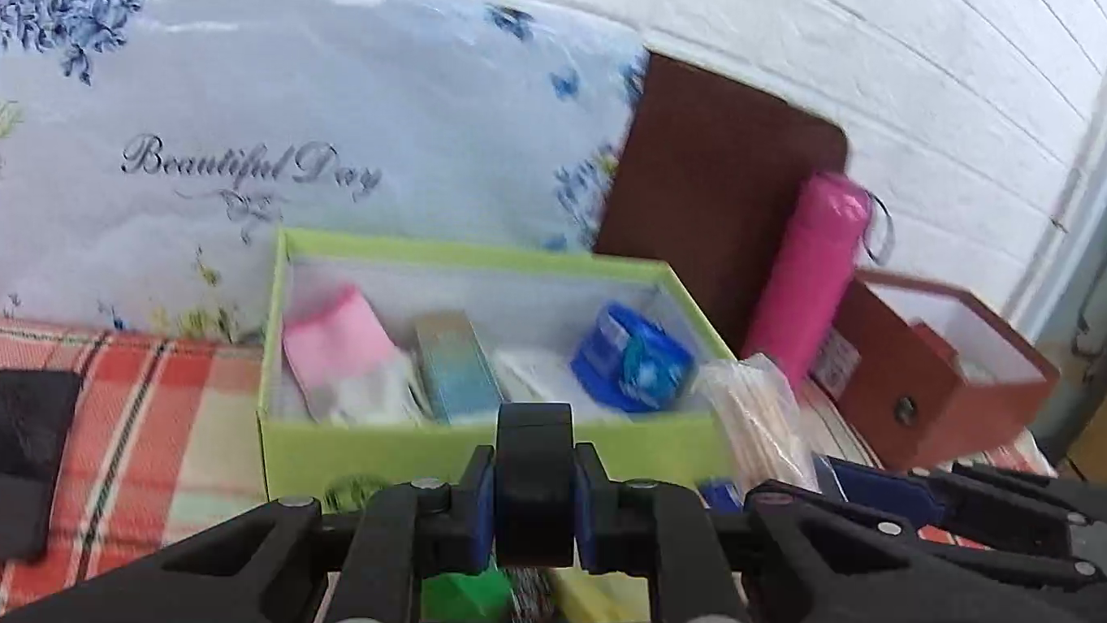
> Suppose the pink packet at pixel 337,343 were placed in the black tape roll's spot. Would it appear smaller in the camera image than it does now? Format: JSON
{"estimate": "no"}
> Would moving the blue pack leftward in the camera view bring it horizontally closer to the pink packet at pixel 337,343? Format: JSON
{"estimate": "yes"}
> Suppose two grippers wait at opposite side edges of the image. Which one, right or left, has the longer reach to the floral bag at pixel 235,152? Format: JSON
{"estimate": "right"}
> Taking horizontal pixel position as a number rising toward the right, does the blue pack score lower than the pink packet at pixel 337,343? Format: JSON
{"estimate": "no"}
